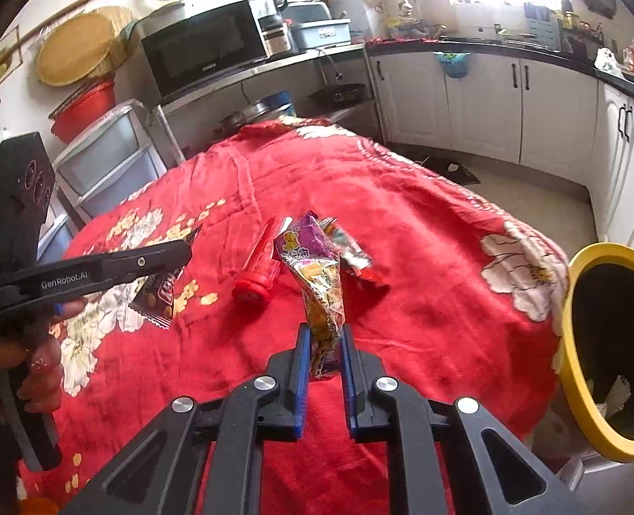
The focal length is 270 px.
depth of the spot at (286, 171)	37 cm
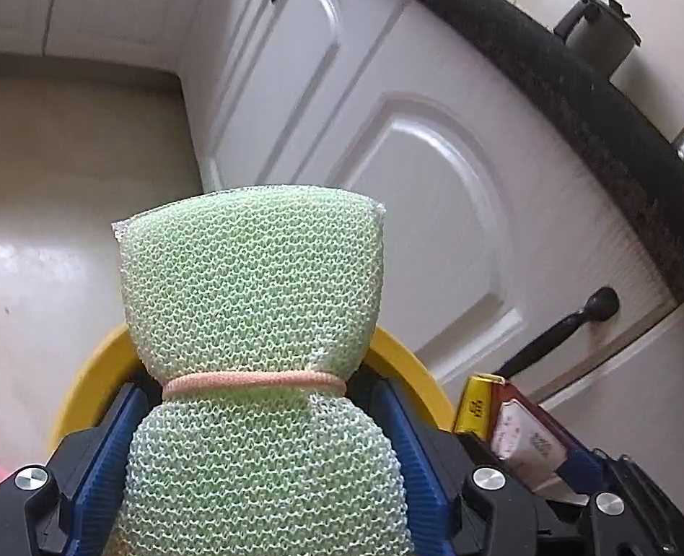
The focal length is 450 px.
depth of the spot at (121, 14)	96 cm
